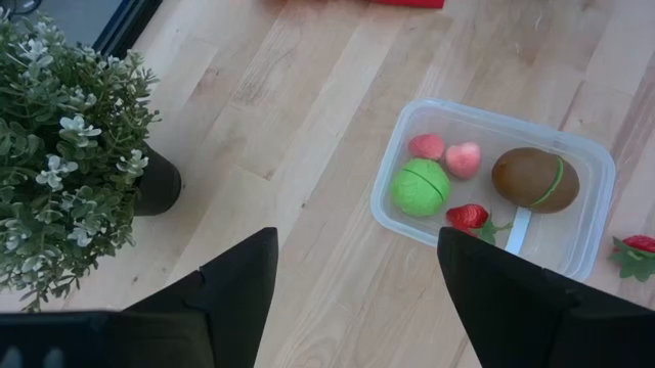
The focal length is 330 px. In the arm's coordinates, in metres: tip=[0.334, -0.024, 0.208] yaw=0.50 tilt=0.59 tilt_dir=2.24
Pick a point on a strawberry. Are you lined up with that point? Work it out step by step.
Strawberry: pixel (468, 216)
Spot straight below the gripper: (367, 259)
Error right in the image ≈ 0.088 m
Error up in the image ≈ 0.035 m
Image right, in the arm's axes = (cos(yaw), sin(yaw)) = (cos(0.50), sin(0.50)) = (0.878, 0.479)
Image up, in the arm's axes = (-sin(yaw), cos(yaw)) = (-0.479, 0.878)
Move = error right × image right + error up × image up = 0.088 × (0.878, 0.479) + 0.035 × (-0.479, 0.878) = (0.060, 0.073) m
Goal = tip + move = (0.334, -0.024) + (0.060, 0.073) = (0.394, 0.049) m
Length of the move = √(0.060² + 0.073²) = 0.094 m
Lined up (within 0.02 m)? 0.094 ≥ 0.02, so no
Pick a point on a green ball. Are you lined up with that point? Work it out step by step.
Green ball: pixel (420, 186)
Spot straight below the gripper: (367, 259)
Error right in the image ≈ 0.047 m
Error up in the image ≈ 0.061 m
Image right, in the arm's axes = (cos(yaw), sin(yaw)) = (cos(0.50), sin(0.50)) = (0.878, 0.479)
Image up, in the arm's axes = (-sin(yaw), cos(yaw)) = (-0.479, 0.878)
Move = error right × image right + error up × image up = 0.047 × (0.878, 0.479) + 0.061 × (-0.479, 0.878) = (0.012, 0.076) m
Goal = tip + move = (0.334, -0.024) + (0.012, 0.076) = (0.346, 0.052) m
Length of the move = √(0.012² + 0.076²) = 0.077 m
Lined up (within 0.02 m)? 0.077 ≥ 0.02, so no
